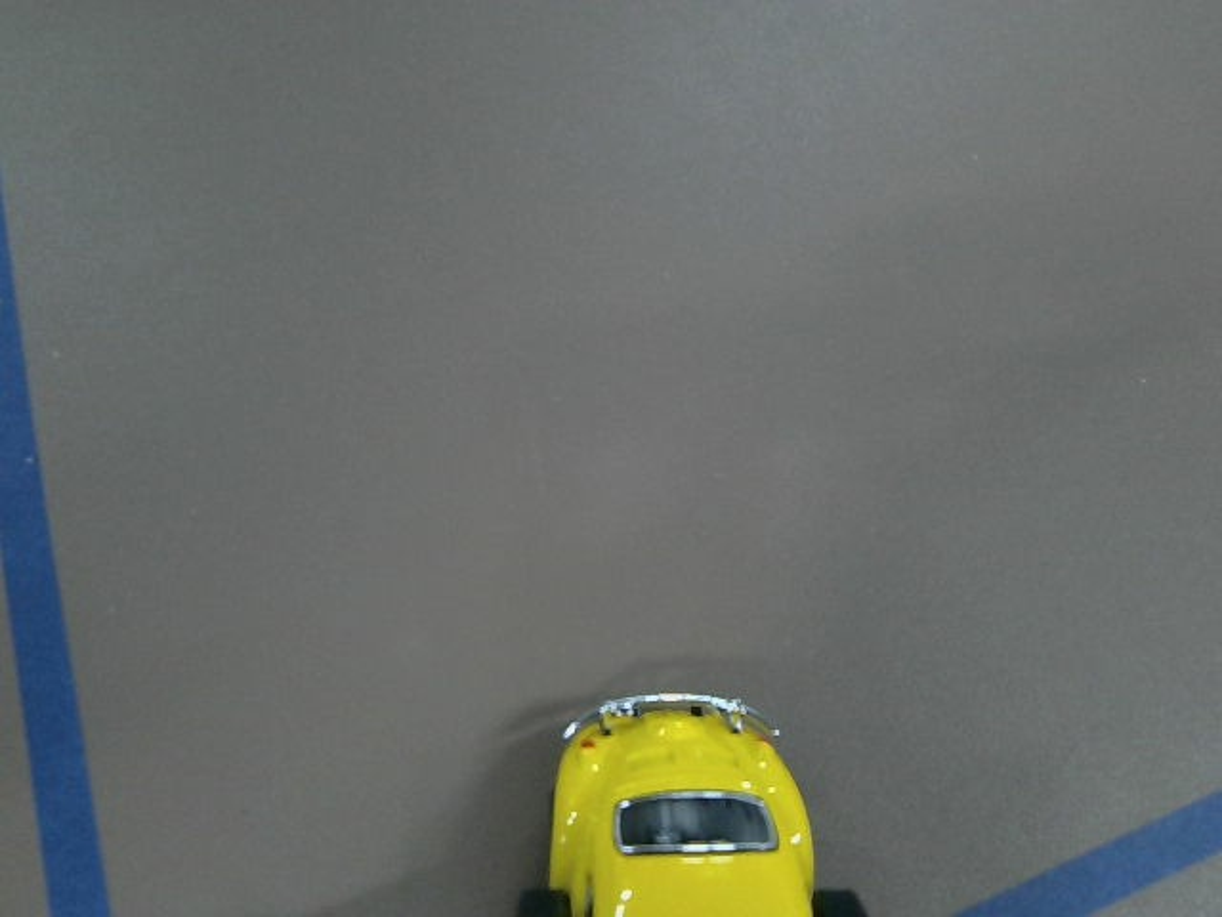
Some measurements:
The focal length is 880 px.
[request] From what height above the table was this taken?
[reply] It's 189 mm up.
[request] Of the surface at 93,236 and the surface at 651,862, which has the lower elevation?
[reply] The surface at 93,236 is lower.
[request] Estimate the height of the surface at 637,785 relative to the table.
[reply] It's 36 mm up.
